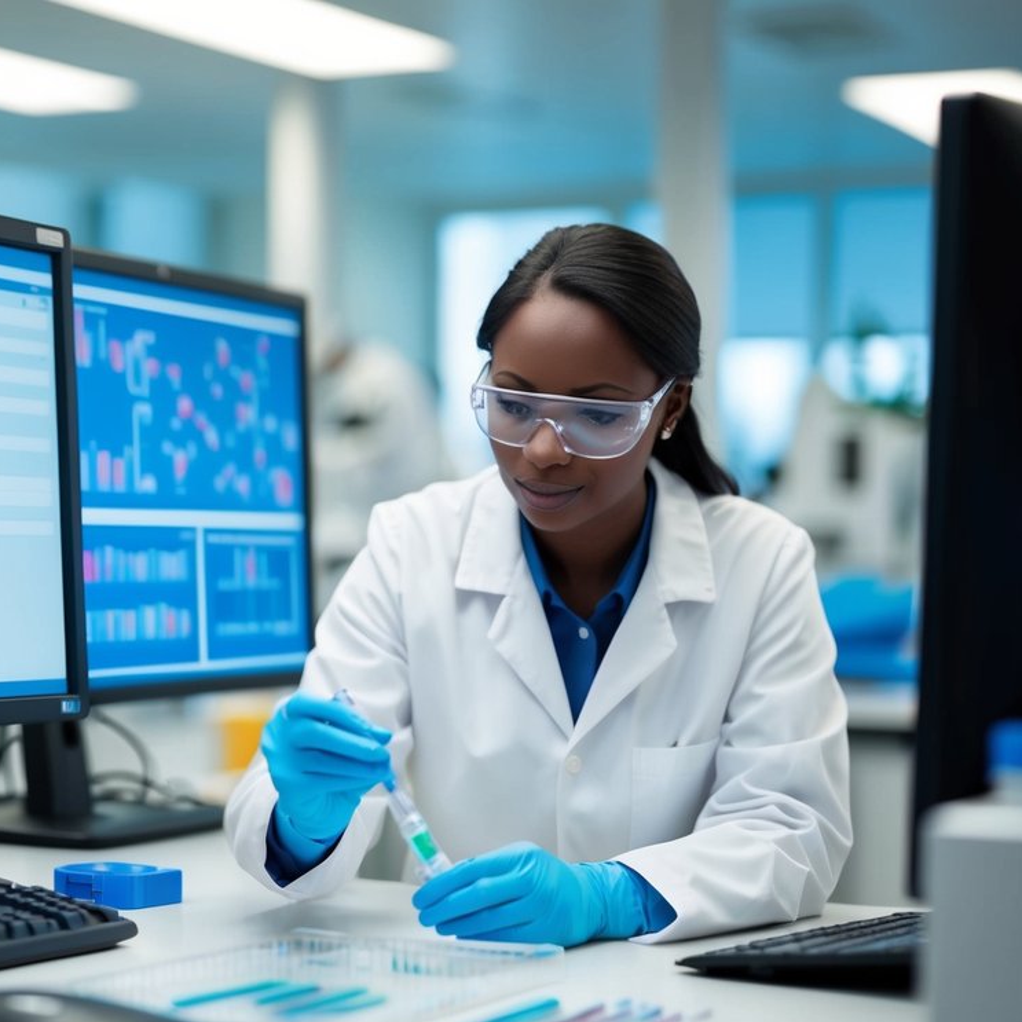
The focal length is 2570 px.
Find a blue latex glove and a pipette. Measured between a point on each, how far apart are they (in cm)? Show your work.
Blue latex glove: pixel (533, 898), depth ~ 165.8 cm
Pipette: pixel (410, 821), depth ~ 175.5 cm
Gap across the image ~ 8.6 cm
Depth gap = 175.5 - 165.8 = 9.7 cm
Distance = sqrt(gap across the image**2 + depth gap**2) = sqrt(8.6**2 + 9.7**2) = 13.0 cm
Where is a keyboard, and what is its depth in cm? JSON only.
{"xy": [827, 955], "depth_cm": 153.0}
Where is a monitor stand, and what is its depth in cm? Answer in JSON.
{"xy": [73, 802], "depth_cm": 218.5}
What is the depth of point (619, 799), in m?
2.013
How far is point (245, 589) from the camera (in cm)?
231.3
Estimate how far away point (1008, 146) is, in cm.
137.1
